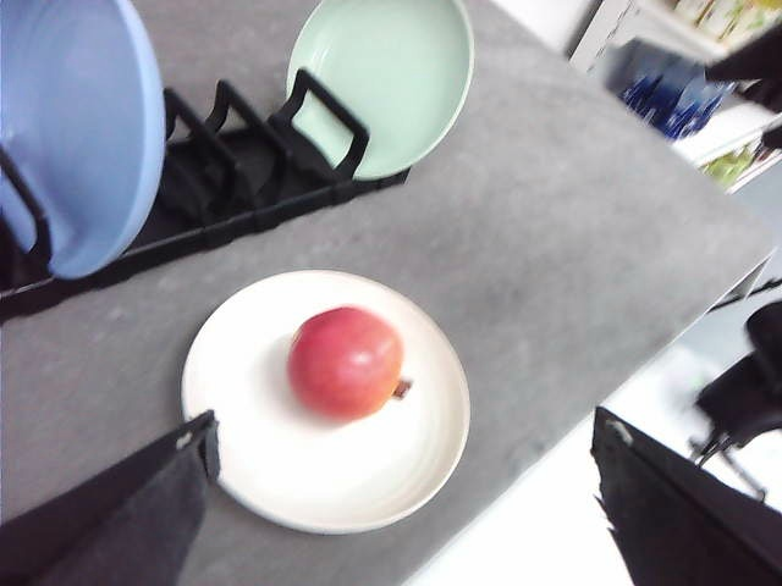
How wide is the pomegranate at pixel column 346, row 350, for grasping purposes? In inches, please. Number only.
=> 3
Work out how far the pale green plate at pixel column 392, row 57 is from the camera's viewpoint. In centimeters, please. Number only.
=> 56
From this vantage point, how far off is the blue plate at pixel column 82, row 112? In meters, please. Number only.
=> 0.37
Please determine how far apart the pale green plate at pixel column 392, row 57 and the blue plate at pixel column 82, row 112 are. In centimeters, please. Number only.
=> 30
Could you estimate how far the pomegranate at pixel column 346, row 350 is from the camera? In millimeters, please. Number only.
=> 369
